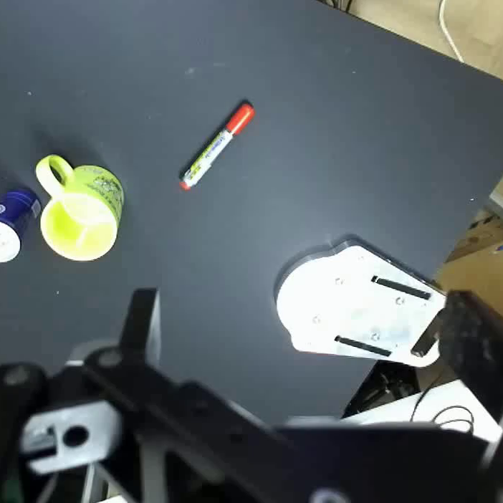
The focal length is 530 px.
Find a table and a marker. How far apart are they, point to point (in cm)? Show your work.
Table: at (352, 144), depth ≈ 67.1 cm
Marker: at (213, 150), depth ≈ 65.2 cm
Difference across the image ≈ 17.7 cm
Depth difference = 67.1 − 65.2 = 1.9 cm
Distance = √(difference across the image² + depth difference²) = √(17.7² + 1.9²) = 17.8 cm
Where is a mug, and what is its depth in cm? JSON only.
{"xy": [83, 208], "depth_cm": 65.4}
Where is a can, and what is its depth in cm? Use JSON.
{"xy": [11, 218], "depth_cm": 60.5}
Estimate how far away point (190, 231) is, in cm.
72.1
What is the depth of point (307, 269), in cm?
73.4
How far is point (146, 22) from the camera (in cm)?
59.4
